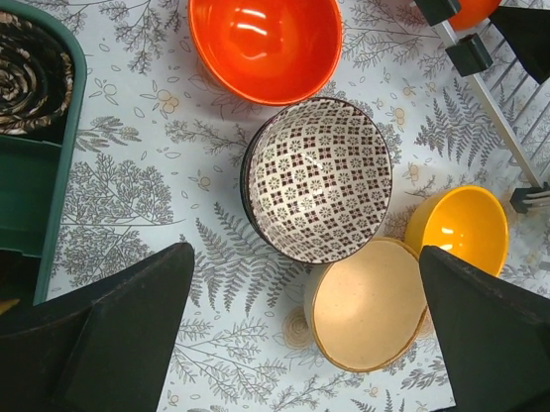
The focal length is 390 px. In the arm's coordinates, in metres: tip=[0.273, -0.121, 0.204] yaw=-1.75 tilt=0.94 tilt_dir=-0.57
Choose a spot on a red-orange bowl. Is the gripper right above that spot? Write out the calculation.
Red-orange bowl: pixel (265, 22)
Spot straight below the gripper: (203, 221)
Gap right in the picture: about 0.038 m
Gap up in the picture: about 0.152 m
Picture right, in the arm's axes = (cos(yaw), sin(yaw)) = (cos(-1.75), sin(-1.75)) = (-0.178, -0.984)
Picture up, in the arm's axes = (-sin(yaw), cos(yaw)) = (0.984, -0.178)
Move = gap right * picture right + gap up * picture up = 0.038 * (-0.178, -0.984) + 0.152 * (0.984, -0.178) = (0.143, -0.064) m
Goal = tip + move = (0.273, -0.121) + (0.143, -0.064) = (0.416, -0.185) m
Distance to move = sqrt(0.143^2 + (-0.064)^2) = 0.157 m
Lined up (within 0.02 m)? 0.157 >= 0.02, so no
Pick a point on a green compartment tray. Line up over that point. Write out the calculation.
Green compartment tray: pixel (36, 158)
Spot straight below the gripper: (203, 221)
Gap right in the picture: about -0.112 m
Gap up in the picture: about 0.045 m
Picture right, in the arm's axes = (cos(yaw), sin(yaw)) = (cos(-1.75), sin(-1.75)) = (-0.178, -0.984)
Picture up, in the arm's axes = (-sin(yaw), cos(yaw)) = (0.984, -0.178)
Move = gap right * picture right + gap up * picture up = -0.112 * (-0.178, -0.984) + 0.045 * (0.984, -0.178) = (0.064, 0.102) m
Goal = tip + move = (0.273, -0.121) + (0.064, 0.102) = (0.337, -0.019) m
Distance to move = sqrt(0.064^2 + 0.102^2) = 0.120 m
Lined up to begin with (within 0.02 m)? 0.120 >= 0.02, so no
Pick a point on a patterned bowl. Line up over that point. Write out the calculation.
Patterned bowl: pixel (315, 185)
Spot straight below the gripper: (203, 221)
Gap right in the picture: about 0.086 m
Gap up in the picture: about 0.030 m
Picture right, in the arm's axes = (cos(yaw), sin(yaw)) = (cos(-1.75), sin(-1.75)) = (-0.178, -0.984)
Picture up, in the arm's axes = (-sin(yaw), cos(yaw)) = (0.984, -0.178)
Move = gap right * picture right + gap up * picture up = 0.086 * (-0.178, -0.984) + 0.030 * (0.984, -0.178) = (0.014, -0.090) m
Goal = tip + move = (0.273, -0.121) + (0.014, -0.090) = (0.287, -0.211) m
Distance to move = sqrt(0.014^2 + (-0.090)^2) = 0.091 m
Lined up to begin with (within 0.02 m)? 0.091 >= 0.02, so no
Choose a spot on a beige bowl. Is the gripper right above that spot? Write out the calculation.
Beige bowl: pixel (364, 301)
Spot straight below the gripper: (203, 221)
Gap right in the picture: about 0.147 m
Gap up in the picture: about -0.079 m
Picture right, in the arm's axes = (cos(yaw), sin(yaw)) = (cos(-1.75), sin(-1.75)) = (-0.178, -0.984)
Picture up, in the arm's axes = (-sin(yaw), cos(yaw)) = (0.984, -0.178)
Move = gap right * picture right + gap up * picture up = 0.147 * (-0.178, -0.984) + (-0.079) * (0.984, -0.178) = (-0.104, -0.131) m
Goal = tip + move = (0.273, -0.121) + (-0.104, -0.131) = (0.169, -0.252) m
Distance to move = sqrt((-0.104)^2 + (-0.131)^2) = 0.167 m
Lined up (within 0.02 m)? 0.167 >= 0.02, so no
